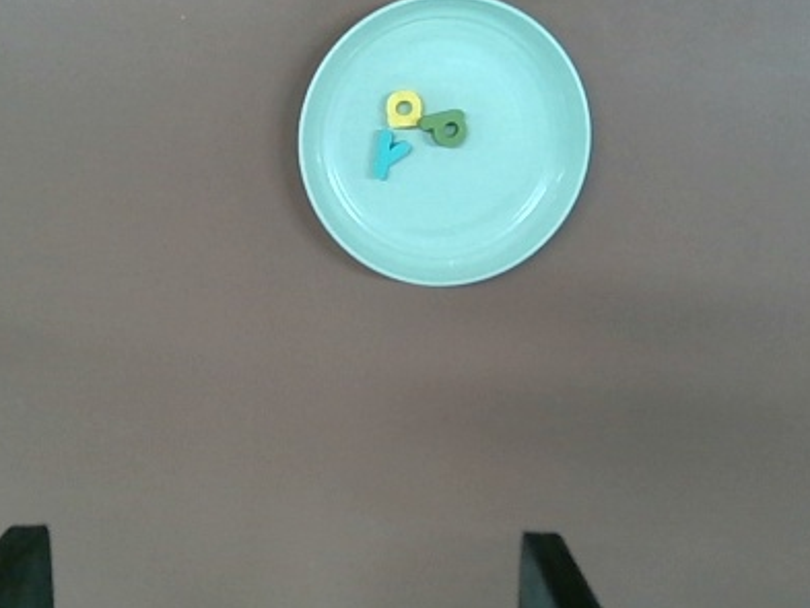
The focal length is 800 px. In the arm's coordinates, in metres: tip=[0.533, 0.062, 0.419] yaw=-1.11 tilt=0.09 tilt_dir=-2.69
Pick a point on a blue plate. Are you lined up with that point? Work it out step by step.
Blue plate: pixel (456, 215)
Going straight down, the gripper lands at: (324, 228)
Offset right in the image ~ 0.095 m
Offset up in the image ~ 0.004 m
Image right, in the arm's axes = (cos(yaw), sin(yaw)) = (cos(-1.11), sin(-1.11)) = (0.445, -0.896)
Image up, in the arm's axes = (-sin(yaw), cos(yaw)) = (0.896, 0.445)
Move = offset right * image right + offset up * image up = 0.095 * (0.445, -0.896) + 0.004 * (0.896, 0.445) = (0.046, -0.083) m
Target = tip + move = (0.533, 0.062) + (0.046, -0.083) = (0.579, -0.021) m
Length of the move = sqrt(0.046**2 + (-0.083)**2) = 0.095 m
Lined up (within 0.02 m)? 0.095 >= 0.02, so no
